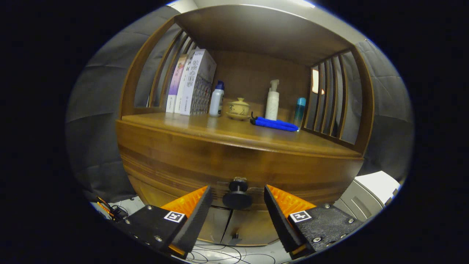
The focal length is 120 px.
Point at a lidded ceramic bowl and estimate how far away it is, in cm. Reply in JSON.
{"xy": [239, 108], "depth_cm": 37.3}
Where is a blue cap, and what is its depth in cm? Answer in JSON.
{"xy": [220, 85], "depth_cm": 35.9}
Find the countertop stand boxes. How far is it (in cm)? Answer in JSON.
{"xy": [190, 84], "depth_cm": 29.2}
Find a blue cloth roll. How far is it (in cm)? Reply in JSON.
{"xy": [275, 124], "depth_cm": 33.9}
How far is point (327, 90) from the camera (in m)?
0.304
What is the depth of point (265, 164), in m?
0.156
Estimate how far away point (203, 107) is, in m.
0.416
